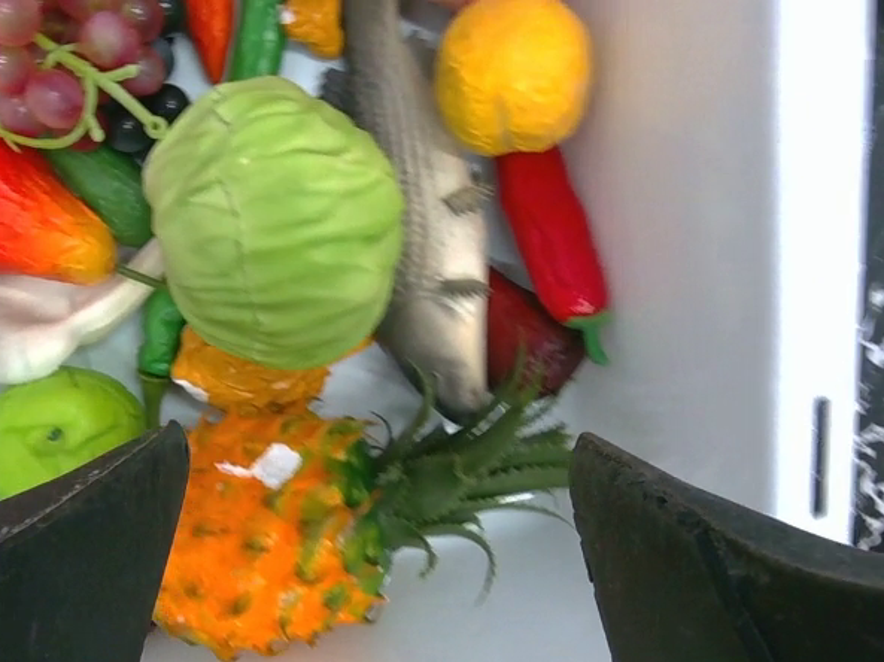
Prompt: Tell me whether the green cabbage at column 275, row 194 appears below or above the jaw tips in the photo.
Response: Above.

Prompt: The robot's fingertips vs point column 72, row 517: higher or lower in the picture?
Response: Higher.

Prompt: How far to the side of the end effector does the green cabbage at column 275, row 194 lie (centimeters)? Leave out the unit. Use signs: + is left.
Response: 3.0

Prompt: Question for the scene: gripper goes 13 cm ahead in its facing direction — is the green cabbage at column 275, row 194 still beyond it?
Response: No.

